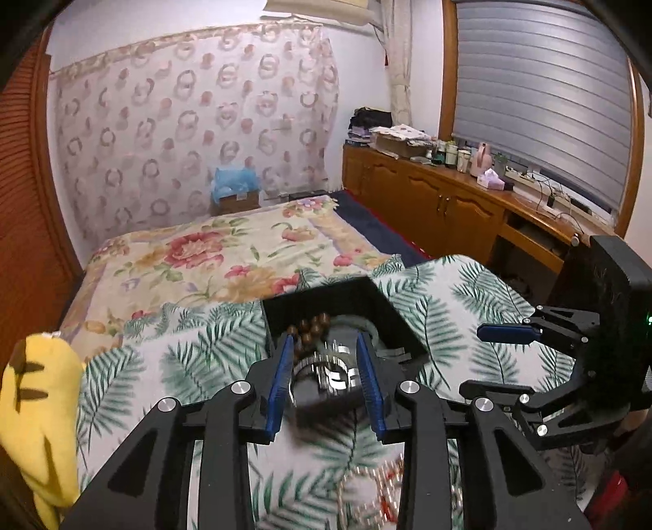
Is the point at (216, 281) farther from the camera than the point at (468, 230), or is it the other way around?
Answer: point at (468, 230)
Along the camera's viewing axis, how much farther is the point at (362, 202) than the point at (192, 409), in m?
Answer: 2.01
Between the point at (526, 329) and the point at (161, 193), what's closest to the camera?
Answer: point at (526, 329)
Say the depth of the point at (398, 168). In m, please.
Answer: 1.58
